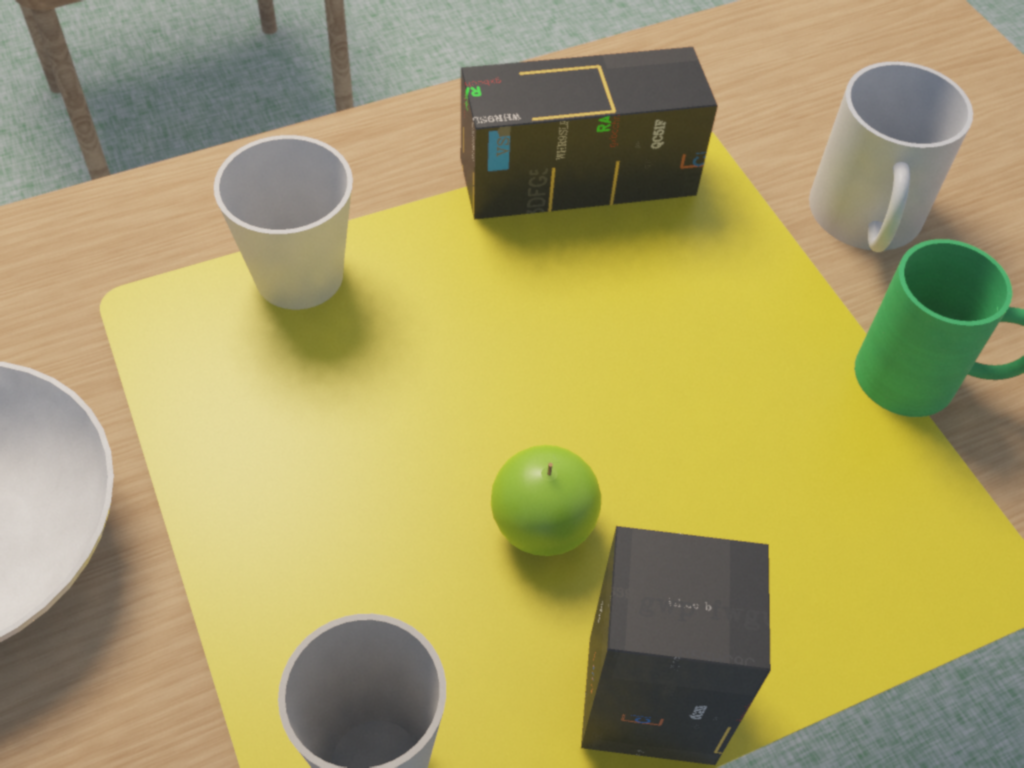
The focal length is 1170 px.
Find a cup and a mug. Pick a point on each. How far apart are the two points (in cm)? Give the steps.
Cup: at (286, 200), depth ~ 79.3 cm
Mug: at (884, 163), depth ~ 78.1 cm
Gap across the image ~ 40.2 cm
Depth gap = 79.3 - 78.1 = 1.2 cm
Straight-line distance = sqrt(gap across the image**2 + depth gap**2) = sqrt(40.2**2 + 1.2**2) = 40.2 cm
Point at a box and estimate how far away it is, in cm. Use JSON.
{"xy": [676, 645], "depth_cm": 51.7}
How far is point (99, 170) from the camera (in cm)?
167.3
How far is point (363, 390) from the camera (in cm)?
75.4
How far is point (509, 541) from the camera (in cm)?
67.2
